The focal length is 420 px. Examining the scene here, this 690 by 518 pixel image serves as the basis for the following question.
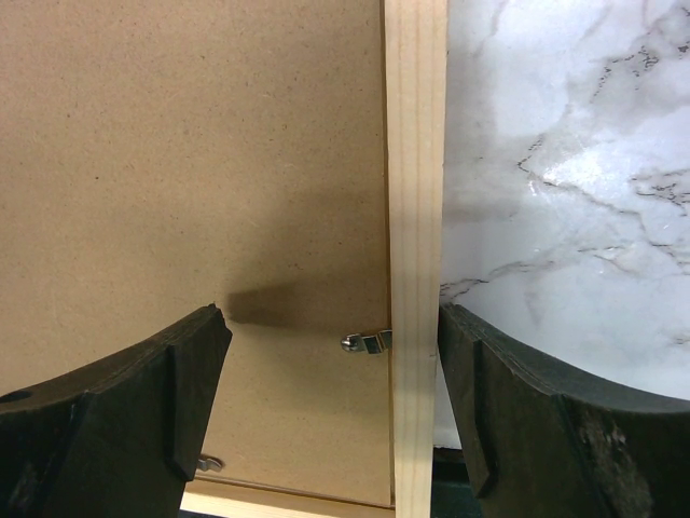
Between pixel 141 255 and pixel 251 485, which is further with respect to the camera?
pixel 251 485

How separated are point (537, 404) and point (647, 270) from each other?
0.285ft

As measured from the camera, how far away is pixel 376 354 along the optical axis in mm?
154

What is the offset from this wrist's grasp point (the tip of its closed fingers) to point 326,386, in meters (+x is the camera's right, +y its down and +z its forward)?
(-0.002, 0.029, 0.016)

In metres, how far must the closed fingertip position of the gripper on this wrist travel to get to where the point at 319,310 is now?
0.006

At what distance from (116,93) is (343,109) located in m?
0.075

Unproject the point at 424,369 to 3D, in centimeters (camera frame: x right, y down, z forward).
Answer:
(2.5, 3.6, 14.0)

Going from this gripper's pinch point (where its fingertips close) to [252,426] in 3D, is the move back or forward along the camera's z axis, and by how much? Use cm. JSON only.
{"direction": "forward", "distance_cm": 3.4}

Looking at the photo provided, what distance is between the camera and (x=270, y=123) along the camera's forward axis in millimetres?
130

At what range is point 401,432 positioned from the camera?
153mm

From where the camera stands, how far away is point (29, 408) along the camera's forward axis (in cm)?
6.3

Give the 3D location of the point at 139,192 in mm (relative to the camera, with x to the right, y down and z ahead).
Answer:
(-73, -24, 148)

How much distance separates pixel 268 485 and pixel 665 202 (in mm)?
192

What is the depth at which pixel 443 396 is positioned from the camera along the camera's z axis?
0.169 meters

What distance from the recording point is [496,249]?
138mm

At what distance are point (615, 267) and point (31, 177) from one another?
0.205 m

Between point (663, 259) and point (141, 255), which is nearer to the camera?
point (663, 259)

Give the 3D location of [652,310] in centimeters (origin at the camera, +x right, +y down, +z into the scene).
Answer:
(9.9, 1.6, 13.6)

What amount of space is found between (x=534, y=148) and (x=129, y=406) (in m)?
0.122

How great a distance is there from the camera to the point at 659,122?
0.113m

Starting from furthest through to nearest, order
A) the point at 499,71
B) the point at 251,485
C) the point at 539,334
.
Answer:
1. the point at 251,485
2. the point at 539,334
3. the point at 499,71

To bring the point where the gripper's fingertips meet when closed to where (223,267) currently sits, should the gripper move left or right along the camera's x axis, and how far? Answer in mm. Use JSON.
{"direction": "left", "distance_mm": 39}

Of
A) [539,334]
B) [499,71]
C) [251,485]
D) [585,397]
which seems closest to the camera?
[585,397]

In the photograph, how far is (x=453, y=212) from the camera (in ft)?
0.446

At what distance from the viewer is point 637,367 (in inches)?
5.77

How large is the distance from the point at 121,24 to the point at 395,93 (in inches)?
3.45
